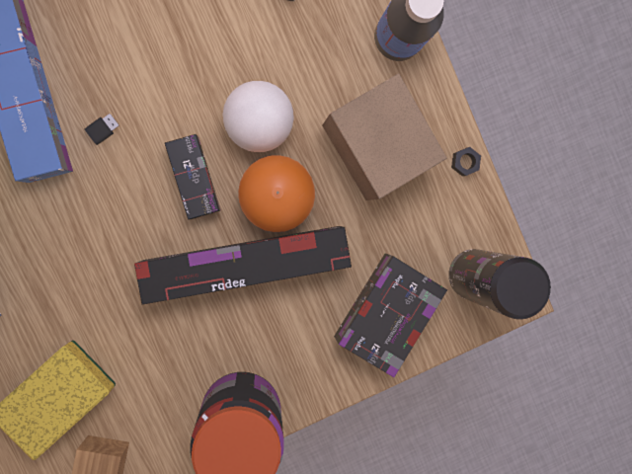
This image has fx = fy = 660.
What is the depth value of the spot at [13, 47]? (in inches)
approximately 23.9 in

What's the depth to the jar located at [238, 428]? (in inches)
approximately 21.5 in

From where this photo was taken, how far away is the can located at [501, 282]? (in inches)
approximately 21.7 in

Tell me the distance between the camera and the nut located at [473, 157]. (in inches)
approximately 26.5 in

